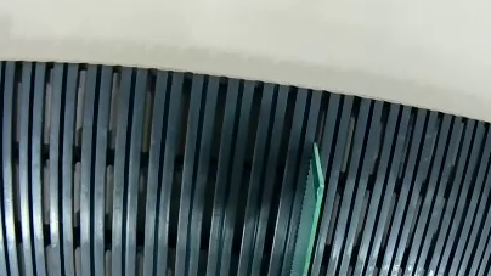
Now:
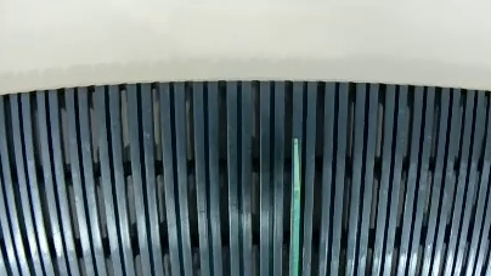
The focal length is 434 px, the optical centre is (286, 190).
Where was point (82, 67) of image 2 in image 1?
[103, 43]
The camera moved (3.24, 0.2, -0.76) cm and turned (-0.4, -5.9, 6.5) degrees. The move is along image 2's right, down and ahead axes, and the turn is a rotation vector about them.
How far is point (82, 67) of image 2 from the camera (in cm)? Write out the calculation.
Same point in image 1: (103, 43)
Lens distortion: too large to triangulate
Estimated depth: about 21.0 cm
